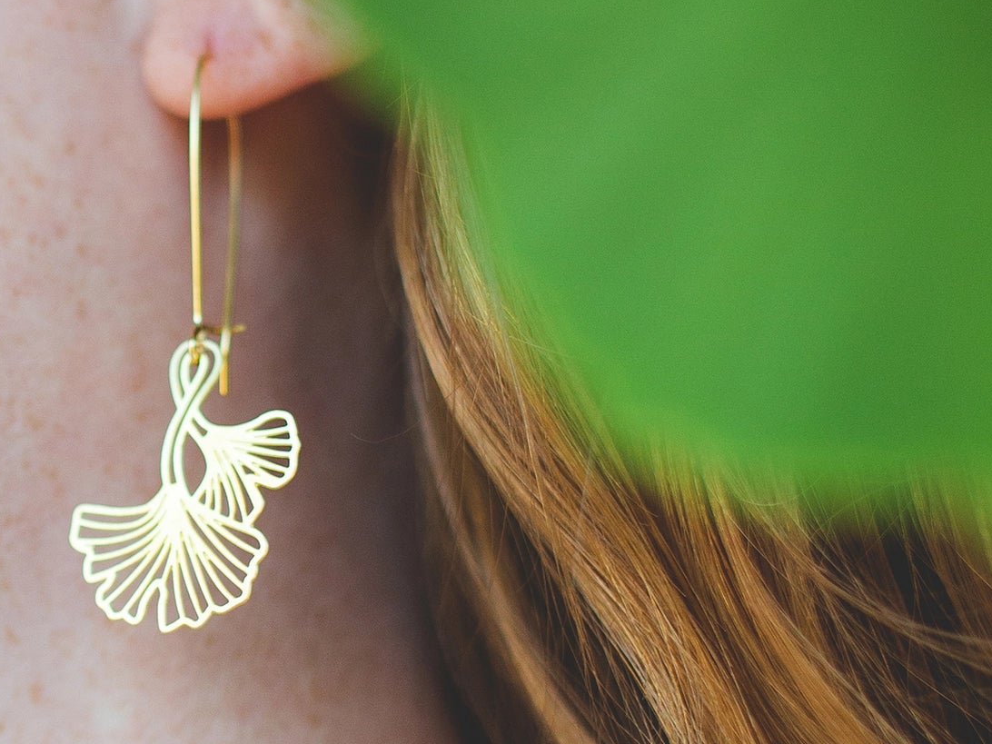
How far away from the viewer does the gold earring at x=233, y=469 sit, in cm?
22 cm
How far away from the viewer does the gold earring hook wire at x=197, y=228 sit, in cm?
23 cm
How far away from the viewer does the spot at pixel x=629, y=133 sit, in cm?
11 cm
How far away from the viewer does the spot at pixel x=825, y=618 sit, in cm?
24 cm
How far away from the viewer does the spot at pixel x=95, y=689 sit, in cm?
23 cm
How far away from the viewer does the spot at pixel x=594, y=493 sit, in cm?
22 cm
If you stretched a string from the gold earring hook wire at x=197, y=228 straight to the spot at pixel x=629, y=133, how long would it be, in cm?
12 cm
